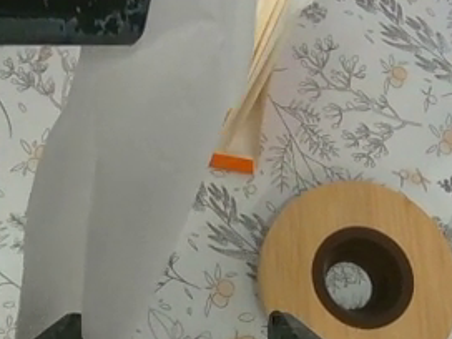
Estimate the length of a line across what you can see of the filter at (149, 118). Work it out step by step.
Real size: about 3.0 cm
Edges: (72, 88), (215, 144)
Size in the image = sqrt((215 - 72)^2 + (144 - 88)^2) = 154 px
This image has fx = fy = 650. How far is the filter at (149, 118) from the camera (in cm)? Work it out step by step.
Distance from the camera = focal length * real size / size in the image = 650 * 3.0 / 154 = 12.7 cm
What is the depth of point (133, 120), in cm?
12.2
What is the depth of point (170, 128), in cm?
12.5
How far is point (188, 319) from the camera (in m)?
0.385
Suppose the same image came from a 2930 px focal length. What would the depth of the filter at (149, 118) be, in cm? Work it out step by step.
Distance from the camera = focal length * real size / size in the image = 2930 * 3.0 / 154 = 57.1 cm
